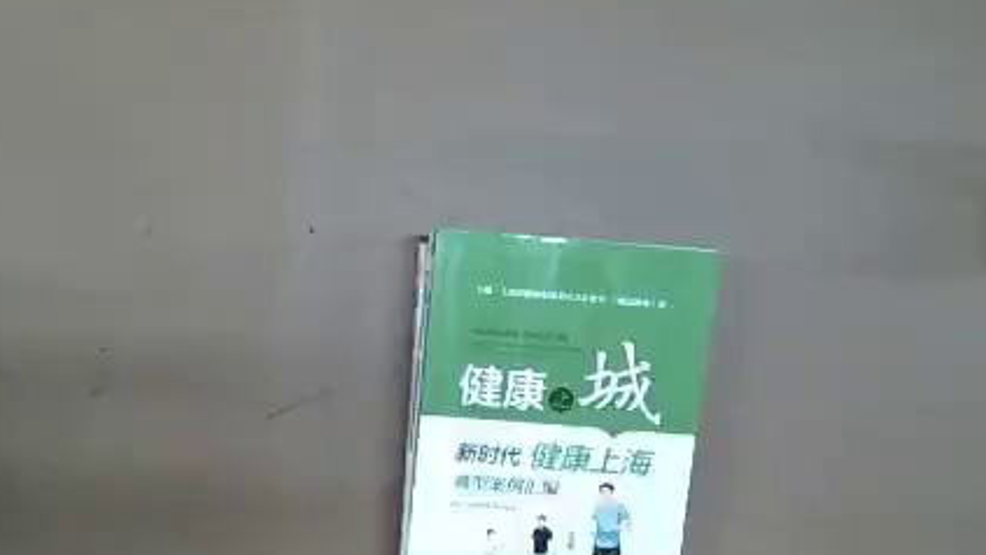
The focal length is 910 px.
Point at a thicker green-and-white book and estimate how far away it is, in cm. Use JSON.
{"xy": [562, 430], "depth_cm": 55.5}
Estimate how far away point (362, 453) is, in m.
0.595
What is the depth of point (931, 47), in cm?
56.8
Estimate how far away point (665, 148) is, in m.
0.573
